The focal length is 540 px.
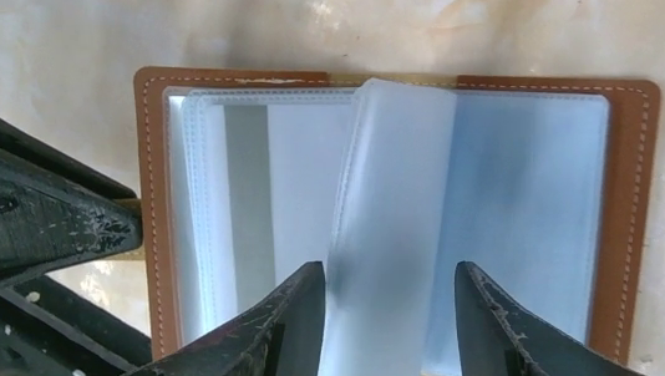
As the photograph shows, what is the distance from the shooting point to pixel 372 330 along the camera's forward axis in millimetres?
158

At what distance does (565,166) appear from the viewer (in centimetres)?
15.2

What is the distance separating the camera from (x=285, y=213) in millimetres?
172

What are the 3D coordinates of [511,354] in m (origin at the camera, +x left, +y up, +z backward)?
(-0.028, -0.026, -0.081)

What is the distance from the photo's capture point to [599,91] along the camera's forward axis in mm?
147

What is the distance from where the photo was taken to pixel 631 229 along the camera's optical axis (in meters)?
0.150

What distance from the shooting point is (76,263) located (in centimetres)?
17.2

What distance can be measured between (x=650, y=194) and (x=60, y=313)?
10.14 inches

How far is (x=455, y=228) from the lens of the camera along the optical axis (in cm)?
16.6

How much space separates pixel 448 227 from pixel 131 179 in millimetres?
133

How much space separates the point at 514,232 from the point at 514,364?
89 millimetres

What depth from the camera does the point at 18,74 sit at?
0.800ft

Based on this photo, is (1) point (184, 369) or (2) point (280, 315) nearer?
(1) point (184, 369)

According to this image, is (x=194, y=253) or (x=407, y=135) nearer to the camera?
(x=407, y=135)

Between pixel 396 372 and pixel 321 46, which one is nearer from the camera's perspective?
pixel 396 372

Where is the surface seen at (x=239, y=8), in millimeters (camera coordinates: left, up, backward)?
(31, 62, -193)

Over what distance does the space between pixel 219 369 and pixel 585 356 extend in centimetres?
5.5

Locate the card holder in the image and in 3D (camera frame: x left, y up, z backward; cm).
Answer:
[622,208], at (-8.6, -0.6, -14.9)
